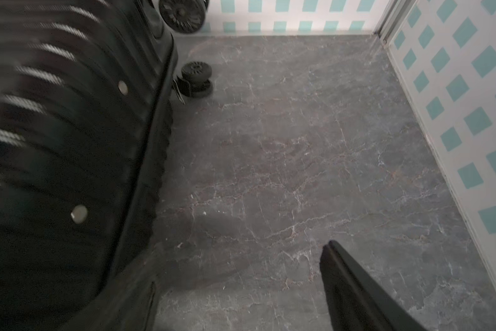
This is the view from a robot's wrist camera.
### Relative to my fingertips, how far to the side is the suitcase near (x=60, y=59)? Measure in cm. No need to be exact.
Roughly 13 centimetres to the left.

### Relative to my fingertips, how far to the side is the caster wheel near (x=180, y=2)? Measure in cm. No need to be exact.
Roughly 7 centimetres to the left.

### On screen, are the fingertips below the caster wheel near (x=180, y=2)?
Yes.

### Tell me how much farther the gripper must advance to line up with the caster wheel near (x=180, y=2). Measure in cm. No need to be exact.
I'd say 22 centimetres.

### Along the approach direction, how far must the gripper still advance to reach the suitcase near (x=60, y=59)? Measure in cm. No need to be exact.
It's 10 centimetres.

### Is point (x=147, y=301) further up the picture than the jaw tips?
No.

